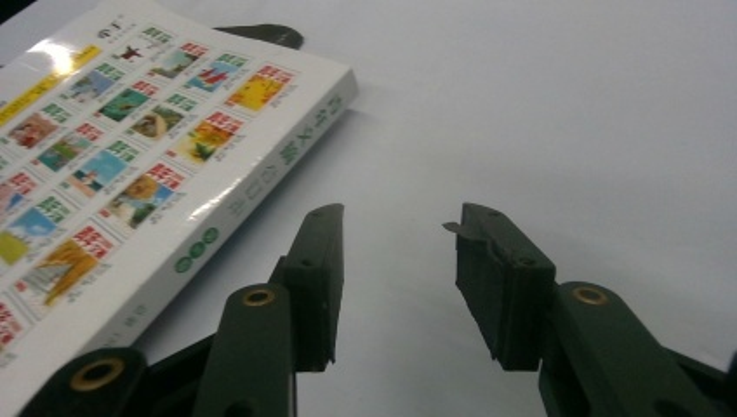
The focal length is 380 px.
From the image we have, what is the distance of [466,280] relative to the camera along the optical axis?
0.302 ft

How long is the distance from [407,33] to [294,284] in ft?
0.675

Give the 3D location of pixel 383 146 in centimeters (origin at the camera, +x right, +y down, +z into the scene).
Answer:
(0.7, -3.0, 18.3)

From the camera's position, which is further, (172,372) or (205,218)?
(205,218)

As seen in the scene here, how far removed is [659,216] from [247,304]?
14.3 cm

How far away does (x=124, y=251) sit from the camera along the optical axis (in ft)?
0.504

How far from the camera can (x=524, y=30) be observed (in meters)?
0.209

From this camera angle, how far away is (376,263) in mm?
149

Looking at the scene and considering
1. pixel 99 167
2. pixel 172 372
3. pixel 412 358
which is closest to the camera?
pixel 172 372

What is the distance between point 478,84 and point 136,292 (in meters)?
0.180

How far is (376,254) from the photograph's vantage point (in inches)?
5.93

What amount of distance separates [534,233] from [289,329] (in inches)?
4.32

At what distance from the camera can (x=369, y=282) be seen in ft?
0.474

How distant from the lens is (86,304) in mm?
142

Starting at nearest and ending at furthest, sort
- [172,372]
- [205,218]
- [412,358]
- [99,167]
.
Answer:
[172,372] → [412,358] → [205,218] → [99,167]

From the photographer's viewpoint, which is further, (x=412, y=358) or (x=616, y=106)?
(x=616, y=106)

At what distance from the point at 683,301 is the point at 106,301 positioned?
0.198m

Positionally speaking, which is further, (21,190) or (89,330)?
(21,190)

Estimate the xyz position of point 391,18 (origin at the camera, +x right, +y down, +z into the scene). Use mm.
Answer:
(16, -125, 247)

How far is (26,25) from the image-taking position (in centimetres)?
41.0

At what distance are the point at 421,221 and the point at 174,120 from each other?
0.455ft

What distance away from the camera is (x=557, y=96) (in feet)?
0.580

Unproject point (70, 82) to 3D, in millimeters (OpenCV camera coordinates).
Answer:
(-188, -80, 237)
